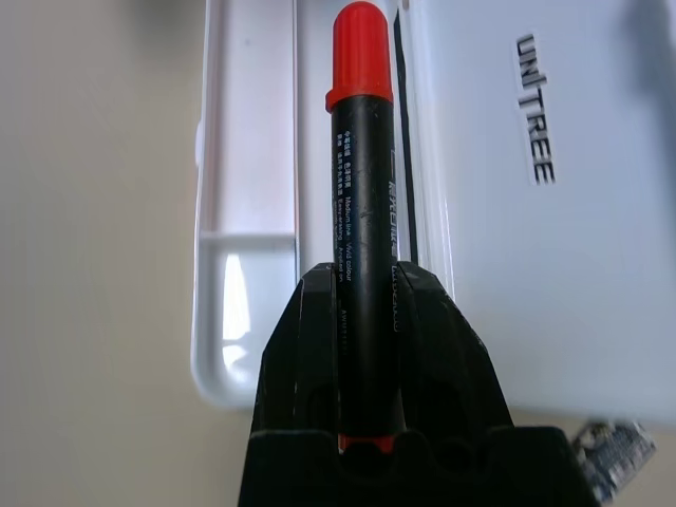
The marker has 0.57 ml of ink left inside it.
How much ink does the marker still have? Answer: 0.57 ml
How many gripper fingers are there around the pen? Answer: Two fingers
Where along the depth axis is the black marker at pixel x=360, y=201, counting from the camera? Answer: Its depth is about 0.111m.
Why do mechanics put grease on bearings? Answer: Grease reduces friction and wear so the bearings turn smoothly and last longer.
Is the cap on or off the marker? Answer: The cap is on the marker.
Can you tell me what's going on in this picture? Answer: A black gripper is holding a black marker with a red cap above a white plastic case or tray. The case has shallow compartments on the left and a label reading UNITREE on the right. It rests on a plain beige surface, with a small dark patterned object near the bottom right corner.
